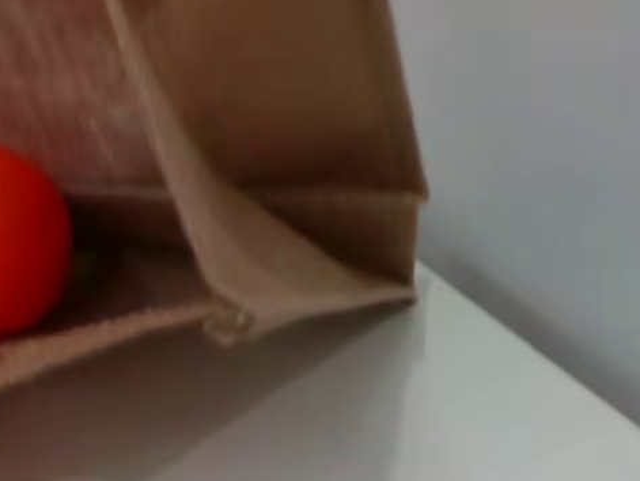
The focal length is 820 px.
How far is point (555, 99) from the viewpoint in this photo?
0.361 metres

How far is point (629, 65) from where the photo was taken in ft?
1.069

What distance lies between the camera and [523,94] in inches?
14.75

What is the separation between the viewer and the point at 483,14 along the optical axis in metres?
0.383

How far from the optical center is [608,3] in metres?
0.327

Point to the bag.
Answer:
[277,91]

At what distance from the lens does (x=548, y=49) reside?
0.356m
